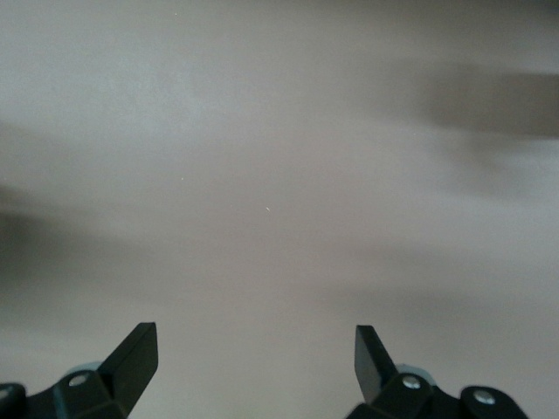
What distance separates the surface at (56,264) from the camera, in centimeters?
59.2 centimeters, roughly.
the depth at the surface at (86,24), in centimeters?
The camera is 52.5 centimeters from the surface at (86,24).
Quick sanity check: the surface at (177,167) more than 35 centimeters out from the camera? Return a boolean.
True
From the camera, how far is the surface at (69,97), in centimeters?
Approximately 54.4 centimeters.
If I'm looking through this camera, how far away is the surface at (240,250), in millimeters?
About 575 millimeters.
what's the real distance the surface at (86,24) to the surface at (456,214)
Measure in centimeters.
roughly 66.5 centimeters
